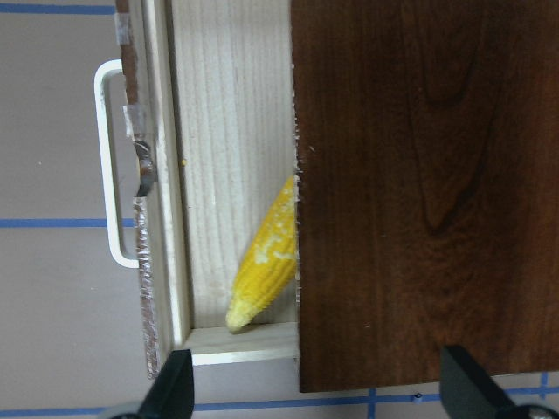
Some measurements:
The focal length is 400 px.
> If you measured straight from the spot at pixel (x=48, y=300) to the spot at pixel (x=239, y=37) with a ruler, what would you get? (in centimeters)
approximately 37.9 centimeters
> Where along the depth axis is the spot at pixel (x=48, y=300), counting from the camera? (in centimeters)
approximately 48.3 centimeters
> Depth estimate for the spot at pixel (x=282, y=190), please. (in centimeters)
approximately 35.4 centimeters
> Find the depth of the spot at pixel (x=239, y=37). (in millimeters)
approximately 345 millimeters
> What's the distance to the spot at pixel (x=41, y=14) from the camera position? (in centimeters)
approximately 44.4 centimeters
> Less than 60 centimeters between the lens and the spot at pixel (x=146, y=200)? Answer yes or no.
yes
